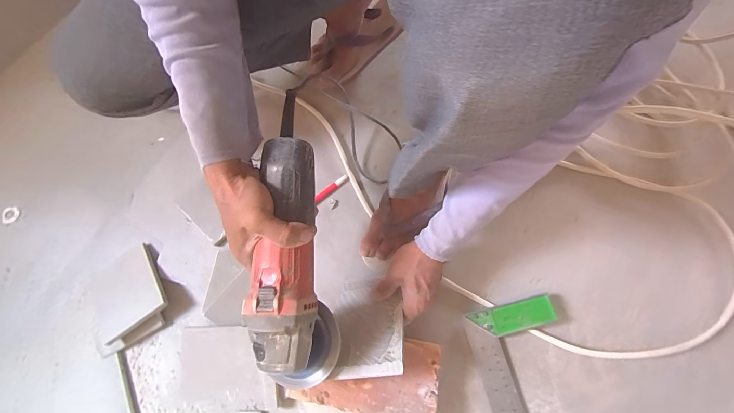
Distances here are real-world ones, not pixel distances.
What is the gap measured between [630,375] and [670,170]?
32.6 cm

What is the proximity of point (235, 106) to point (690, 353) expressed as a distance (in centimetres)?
65.9

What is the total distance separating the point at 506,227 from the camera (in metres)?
0.51

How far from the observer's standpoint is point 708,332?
1.421 feet

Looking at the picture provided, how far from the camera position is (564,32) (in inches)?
4.24

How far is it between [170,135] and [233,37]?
1.141 feet

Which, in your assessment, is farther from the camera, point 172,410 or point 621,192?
point 621,192

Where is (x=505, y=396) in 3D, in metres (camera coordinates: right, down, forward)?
(0.186, 0.255, 0.433)

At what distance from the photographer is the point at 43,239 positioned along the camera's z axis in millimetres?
519

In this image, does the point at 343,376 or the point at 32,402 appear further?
the point at 32,402

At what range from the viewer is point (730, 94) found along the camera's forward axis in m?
0.49

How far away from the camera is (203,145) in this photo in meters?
0.31

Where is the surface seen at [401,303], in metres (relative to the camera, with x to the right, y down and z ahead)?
(0.045, 0.127, 0.421)

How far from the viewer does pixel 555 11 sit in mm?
104

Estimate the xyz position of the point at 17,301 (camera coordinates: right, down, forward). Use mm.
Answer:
(-530, 144, 488)

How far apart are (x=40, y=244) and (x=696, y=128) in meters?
1.06

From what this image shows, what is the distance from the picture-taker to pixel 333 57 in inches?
24.14

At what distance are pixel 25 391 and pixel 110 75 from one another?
45.0 centimetres

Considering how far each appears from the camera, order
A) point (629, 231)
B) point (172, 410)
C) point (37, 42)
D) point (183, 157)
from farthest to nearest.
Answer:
point (37, 42)
point (183, 157)
point (629, 231)
point (172, 410)

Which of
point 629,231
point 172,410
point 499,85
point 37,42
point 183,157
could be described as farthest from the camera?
point 37,42

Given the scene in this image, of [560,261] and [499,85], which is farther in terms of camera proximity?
[560,261]

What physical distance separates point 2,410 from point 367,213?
1.871ft

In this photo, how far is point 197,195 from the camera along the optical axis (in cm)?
53.6
